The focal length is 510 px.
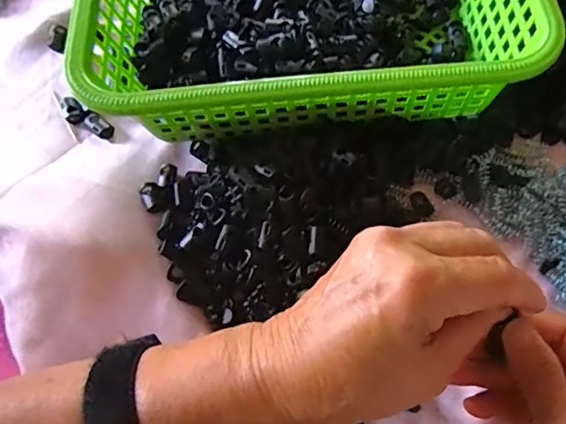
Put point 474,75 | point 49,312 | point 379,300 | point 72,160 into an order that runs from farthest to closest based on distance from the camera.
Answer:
point 72,160, point 49,312, point 474,75, point 379,300

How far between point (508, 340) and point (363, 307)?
0.310 feet

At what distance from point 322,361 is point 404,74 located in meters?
0.17

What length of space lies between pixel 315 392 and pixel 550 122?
28.5 centimetres

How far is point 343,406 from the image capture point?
0.670 feet

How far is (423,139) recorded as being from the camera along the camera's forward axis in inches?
13.96

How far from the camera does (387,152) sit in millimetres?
350

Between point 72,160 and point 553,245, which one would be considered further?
point 72,160

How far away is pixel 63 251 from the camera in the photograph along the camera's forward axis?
333mm

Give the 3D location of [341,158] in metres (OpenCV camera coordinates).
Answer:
(0.040, -0.035, 0.338)

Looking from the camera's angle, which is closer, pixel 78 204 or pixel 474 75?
pixel 474 75

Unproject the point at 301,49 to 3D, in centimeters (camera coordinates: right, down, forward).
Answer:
(1.4, -10.7, 34.1)

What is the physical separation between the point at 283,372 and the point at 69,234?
192 millimetres

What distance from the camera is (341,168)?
1.115 feet

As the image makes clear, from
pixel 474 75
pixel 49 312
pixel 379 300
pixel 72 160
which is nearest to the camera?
pixel 379 300

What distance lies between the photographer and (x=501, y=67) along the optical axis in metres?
0.29

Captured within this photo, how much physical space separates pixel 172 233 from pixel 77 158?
0.333 feet

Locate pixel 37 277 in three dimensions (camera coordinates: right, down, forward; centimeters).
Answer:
(-15.0, 4.2, 33.3)

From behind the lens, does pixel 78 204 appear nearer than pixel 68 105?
Yes

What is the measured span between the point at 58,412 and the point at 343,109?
23.5 cm

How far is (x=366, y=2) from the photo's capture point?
1.238 feet

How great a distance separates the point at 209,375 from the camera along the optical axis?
21.8 cm

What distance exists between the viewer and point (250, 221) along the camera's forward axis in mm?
327
